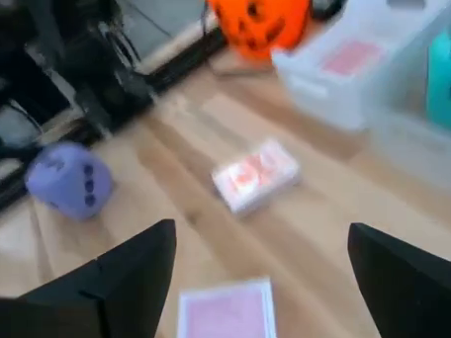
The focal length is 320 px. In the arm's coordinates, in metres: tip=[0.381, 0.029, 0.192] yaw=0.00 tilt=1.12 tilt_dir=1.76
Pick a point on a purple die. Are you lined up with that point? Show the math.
Purple die: pixel (69, 178)
Spot straight below the gripper: below the picture
Offset right in the picture ≈ -0.287 m
Offset up in the picture ≈ 0.217 m
Picture right, in the arm's axes = (cos(yaw), sin(yaw)) = (cos(0.00), sin(0.00)) = (1.000, 0.000)
Picture up, in the arm's axes = (-sin(yaw), cos(yaw)) = (0.000, 1.000)
Move = offset right · picture right + offset up · picture up = -0.287 · (1.000, 0.000) + 0.217 · (0.000, 1.000) = (-0.287, 0.217) m
New position = tip + move = (0.381, 0.029) + (-0.287, 0.217) = (0.094, 0.246) m
Length of the move = √((-0.287)² + 0.217²) = 0.360 m
Lined up (within 0.02 m)? 0.360 ≥ 0.02, so no
